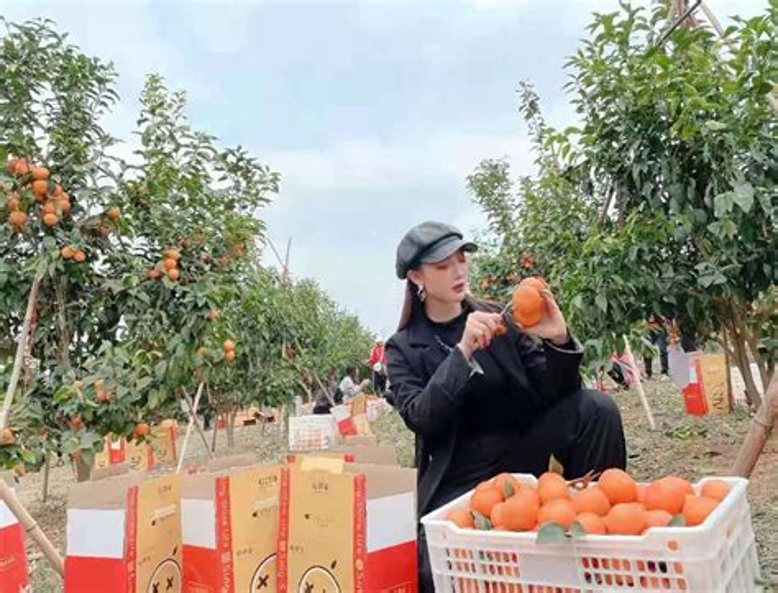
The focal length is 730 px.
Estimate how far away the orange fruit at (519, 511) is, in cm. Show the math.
Opposite edges: (493, 512), (538, 512)
True span ≈ 7.0 cm
Span in pixels = 538 − 493 = 45 px
Distance from the camera = focal length × true span / span in pixels = 730 × 7.0 / 45 = 113.6 cm
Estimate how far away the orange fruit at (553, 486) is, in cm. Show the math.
Opposite edges: (537, 490), (567, 483)
True span ≈ 5.1 cm
Span in pixels = √((567 − 537)² + (490 − 483)²) = 31 px
Distance from the camera = focal length × true span / span in pixels = 730 × 5.1 / 31 = 120.1 cm
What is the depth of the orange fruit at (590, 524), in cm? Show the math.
Opposite edges: (577, 522), (604, 522)
True span ≈ 4.0 cm
Span in pixels = 604 − 577 = 27 px
Distance from the camera = focal length × true span / span in pixels = 730 × 4.0 / 27 = 108.1 cm
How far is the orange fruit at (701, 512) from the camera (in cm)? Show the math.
Opposite edges: (683, 506), (717, 506)
True span ≈ 5.0 cm
Span in pixels = 717 − 683 = 34 px
Distance from the camera = focal length × true span / span in pixels = 730 × 5.0 / 34 = 107.4 cm
